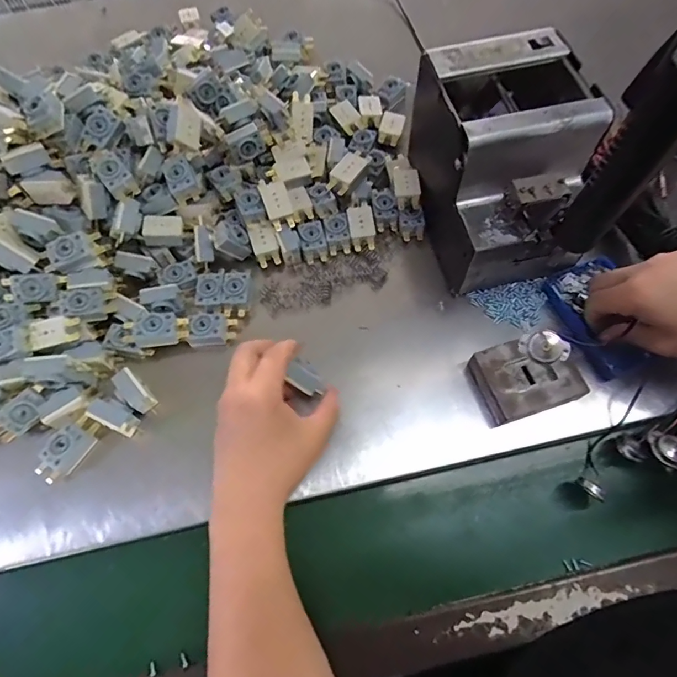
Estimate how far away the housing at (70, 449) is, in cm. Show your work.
Edge pixels: (90, 432), (46, 483)
Real size ≈ 5.9 cm
Apparent size = sqrt((90 - 46)^2 + (483 - 432)^2) = 67 px
Focal length ≈ 440 px
Depth = focal length * real size / apparent size = 440 * 5.9 / 67 = 38.7 cm
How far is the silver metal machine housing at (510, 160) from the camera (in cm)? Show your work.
Edge pixels: (510, 33), (510, 281)
Real size ≈ 23.0 cm
Apparent size = 281 - 33 = 248 px
Depth = focal length * real size / apparent size = 440 * 23.0 / 248 = 40.8 cm
